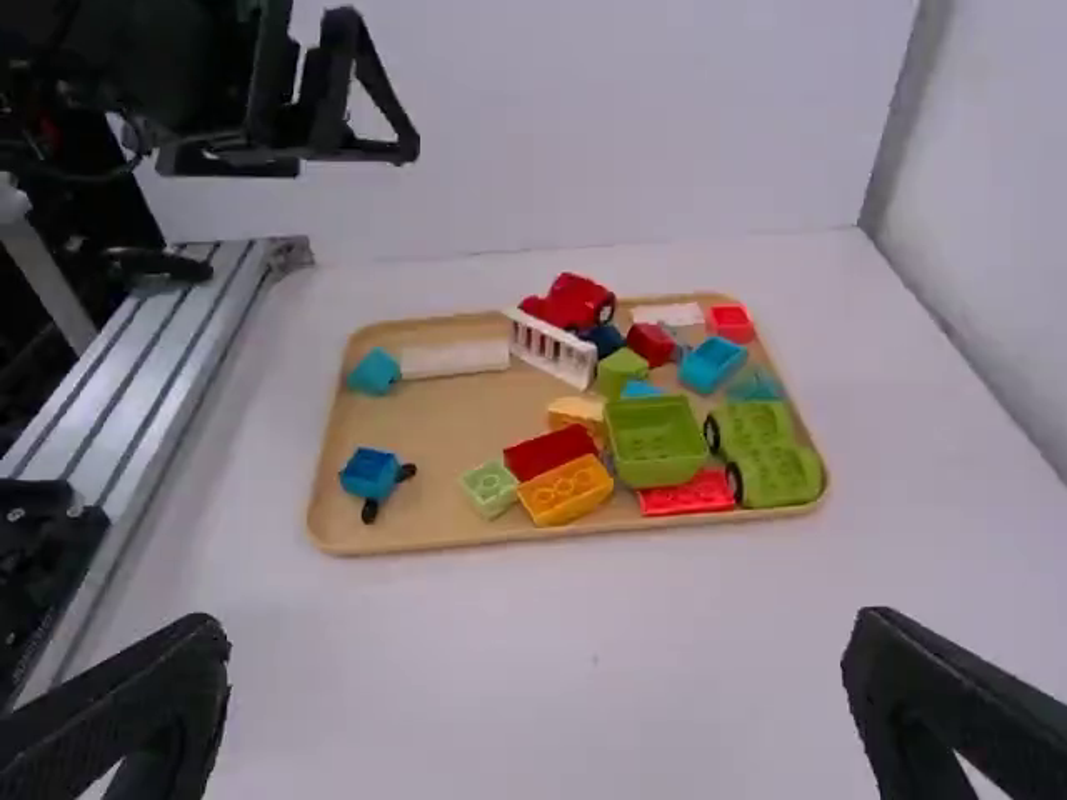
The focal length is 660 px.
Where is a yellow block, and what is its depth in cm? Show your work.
Position in the image: (564, 492)
Endpoints: (529, 511), (607, 472)
Span in pixels = √((607 − 529)² + (511 − 472)²) = 87 px
Real span ≈ 6.2 cm
Depth = focal length × real span ÷ span in pixels = 660 × 6.2 ÷ 87 = 47.0 cm
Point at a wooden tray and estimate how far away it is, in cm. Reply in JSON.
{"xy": [442, 424], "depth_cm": 54.4}
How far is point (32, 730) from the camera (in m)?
0.062
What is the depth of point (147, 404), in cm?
53.5
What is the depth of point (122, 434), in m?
0.511
